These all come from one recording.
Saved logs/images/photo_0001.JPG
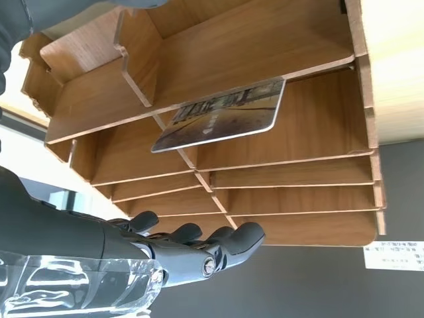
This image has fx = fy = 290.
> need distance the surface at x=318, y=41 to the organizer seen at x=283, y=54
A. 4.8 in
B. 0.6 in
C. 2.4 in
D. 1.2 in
B.
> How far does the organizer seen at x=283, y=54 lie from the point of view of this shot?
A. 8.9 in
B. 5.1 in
B.
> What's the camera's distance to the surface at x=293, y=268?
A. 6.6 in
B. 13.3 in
B.
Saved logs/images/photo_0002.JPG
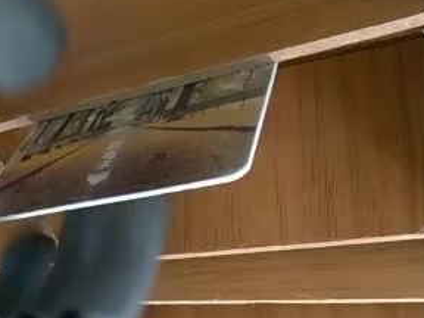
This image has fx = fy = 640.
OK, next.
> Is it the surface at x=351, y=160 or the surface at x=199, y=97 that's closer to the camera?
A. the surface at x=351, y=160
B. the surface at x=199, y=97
B.
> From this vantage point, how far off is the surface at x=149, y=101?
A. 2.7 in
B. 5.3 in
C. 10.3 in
B.
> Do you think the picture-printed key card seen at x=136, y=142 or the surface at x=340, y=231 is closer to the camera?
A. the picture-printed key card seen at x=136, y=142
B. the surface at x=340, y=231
A.
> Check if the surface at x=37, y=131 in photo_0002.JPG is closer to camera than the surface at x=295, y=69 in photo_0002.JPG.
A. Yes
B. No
A.
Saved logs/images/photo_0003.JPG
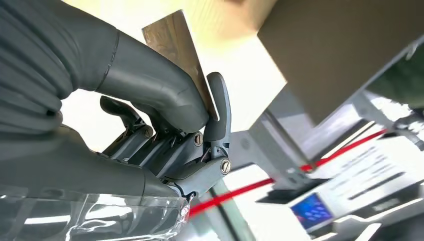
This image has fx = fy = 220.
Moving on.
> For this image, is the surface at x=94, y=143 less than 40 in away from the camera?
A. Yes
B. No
A.
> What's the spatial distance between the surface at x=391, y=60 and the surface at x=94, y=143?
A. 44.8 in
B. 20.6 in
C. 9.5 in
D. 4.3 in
B.
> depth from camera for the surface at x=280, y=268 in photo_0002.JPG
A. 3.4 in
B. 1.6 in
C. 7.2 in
C.
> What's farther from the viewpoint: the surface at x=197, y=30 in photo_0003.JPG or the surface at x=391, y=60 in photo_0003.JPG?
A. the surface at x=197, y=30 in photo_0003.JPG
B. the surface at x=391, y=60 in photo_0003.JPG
A.
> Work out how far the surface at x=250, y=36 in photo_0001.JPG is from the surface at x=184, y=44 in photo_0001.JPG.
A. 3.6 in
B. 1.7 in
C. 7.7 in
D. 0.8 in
B.
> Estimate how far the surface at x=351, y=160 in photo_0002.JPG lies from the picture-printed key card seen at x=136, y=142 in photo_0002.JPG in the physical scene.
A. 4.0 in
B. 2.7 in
B.
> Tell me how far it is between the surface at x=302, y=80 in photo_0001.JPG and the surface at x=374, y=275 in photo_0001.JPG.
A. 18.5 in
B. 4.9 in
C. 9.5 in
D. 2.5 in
C.
